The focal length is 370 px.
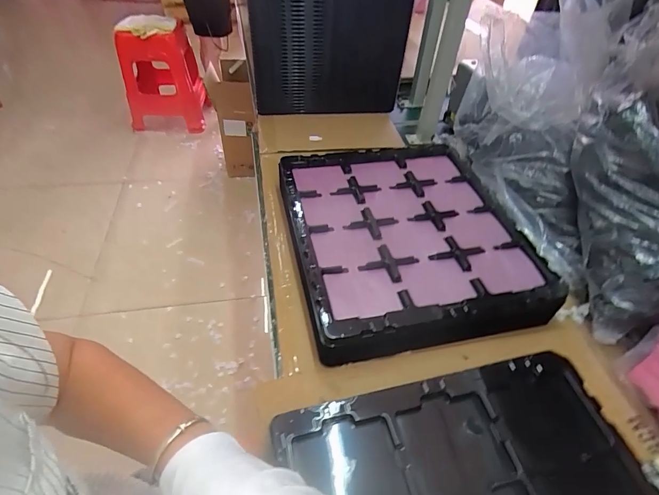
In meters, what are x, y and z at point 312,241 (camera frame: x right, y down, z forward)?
(-0.024, -0.009, 0.539)

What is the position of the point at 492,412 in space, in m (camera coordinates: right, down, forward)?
(0.169, 0.171, 0.385)

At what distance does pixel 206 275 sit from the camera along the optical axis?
1443 mm

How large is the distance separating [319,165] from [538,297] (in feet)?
1.310

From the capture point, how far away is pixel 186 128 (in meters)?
2.017

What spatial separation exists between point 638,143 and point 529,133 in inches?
6.87

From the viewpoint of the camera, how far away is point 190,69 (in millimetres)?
1921

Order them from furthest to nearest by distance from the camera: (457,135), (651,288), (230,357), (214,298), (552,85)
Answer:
(214,298) > (230,357) > (457,135) > (552,85) > (651,288)

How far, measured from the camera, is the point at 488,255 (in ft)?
1.769

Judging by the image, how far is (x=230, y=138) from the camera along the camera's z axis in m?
1.736

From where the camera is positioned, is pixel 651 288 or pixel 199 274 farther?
pixel 199 274

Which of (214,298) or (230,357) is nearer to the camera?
(230,357)

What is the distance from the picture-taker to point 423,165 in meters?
0.677

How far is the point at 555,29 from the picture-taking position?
2.257 feet

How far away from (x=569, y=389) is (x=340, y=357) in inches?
9.89

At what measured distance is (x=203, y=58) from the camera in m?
1.959

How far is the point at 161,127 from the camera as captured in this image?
2002 mm

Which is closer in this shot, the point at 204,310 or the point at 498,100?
the point at 498,100

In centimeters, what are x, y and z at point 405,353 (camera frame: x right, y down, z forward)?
(9.7, 13.6, 47.4)

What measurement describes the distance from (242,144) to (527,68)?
1.367 metres

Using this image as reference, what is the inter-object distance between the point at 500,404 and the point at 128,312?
126.5 centimetres

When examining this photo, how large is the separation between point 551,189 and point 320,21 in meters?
1.249

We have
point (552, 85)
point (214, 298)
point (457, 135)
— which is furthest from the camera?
point (214, 298)
